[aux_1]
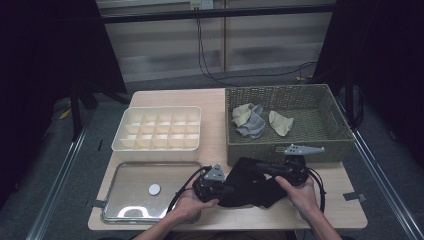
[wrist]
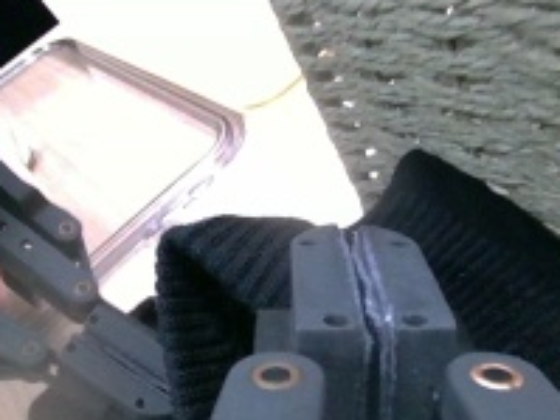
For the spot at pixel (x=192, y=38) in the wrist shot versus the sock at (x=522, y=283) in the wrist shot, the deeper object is the spot at pixel (x=192, y=38) in the wrist shot.
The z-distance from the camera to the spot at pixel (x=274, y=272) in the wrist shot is one hundred nineteen millimetres.
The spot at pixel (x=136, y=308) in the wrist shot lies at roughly two hundred forty-nine millimetres from the camera.
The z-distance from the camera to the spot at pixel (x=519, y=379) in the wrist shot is seventy millimetres.
